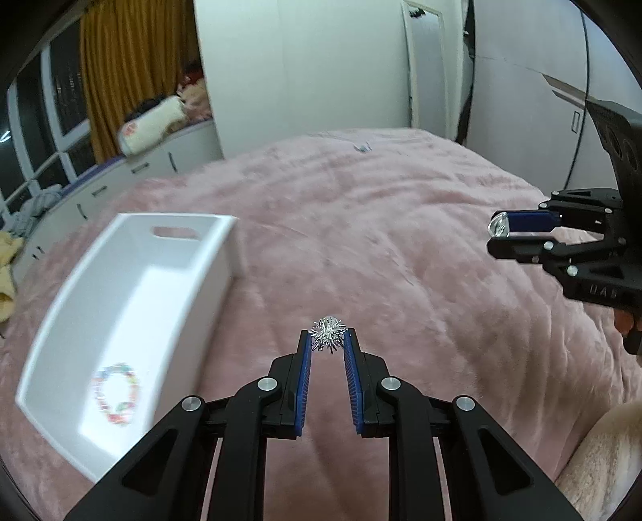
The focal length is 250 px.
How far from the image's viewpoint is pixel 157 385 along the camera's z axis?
5.02 inches

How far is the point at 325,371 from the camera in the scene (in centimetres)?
23.5

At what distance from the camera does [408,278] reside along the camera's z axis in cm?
31.2

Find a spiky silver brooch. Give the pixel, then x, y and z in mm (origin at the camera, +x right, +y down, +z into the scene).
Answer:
(328, 336), at (3, 32, 129)

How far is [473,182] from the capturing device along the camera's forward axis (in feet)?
1.53

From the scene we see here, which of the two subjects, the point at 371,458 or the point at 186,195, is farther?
the point at 186,195

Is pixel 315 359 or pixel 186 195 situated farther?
pixel 186 195

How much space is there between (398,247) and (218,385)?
0.980 ft

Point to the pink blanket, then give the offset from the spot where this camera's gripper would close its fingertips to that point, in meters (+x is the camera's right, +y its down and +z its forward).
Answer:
[401, 241], offset (0.119, -0.089, 0.230)

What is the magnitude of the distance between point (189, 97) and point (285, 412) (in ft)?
5.46

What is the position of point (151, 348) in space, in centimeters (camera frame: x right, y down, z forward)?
(-20.7, 8.7, 23.5)

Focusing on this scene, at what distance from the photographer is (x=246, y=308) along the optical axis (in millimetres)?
289

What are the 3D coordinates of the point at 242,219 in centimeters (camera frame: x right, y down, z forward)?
(-14.4, -10.1, 41.5)

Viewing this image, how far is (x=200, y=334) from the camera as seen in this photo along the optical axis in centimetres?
22.8

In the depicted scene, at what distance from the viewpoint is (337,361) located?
242 mm

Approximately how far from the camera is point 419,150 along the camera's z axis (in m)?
0.60

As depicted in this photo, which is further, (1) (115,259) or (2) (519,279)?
(2) (519,279)

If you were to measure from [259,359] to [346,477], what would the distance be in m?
0.15

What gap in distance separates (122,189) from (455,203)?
1.77 metres
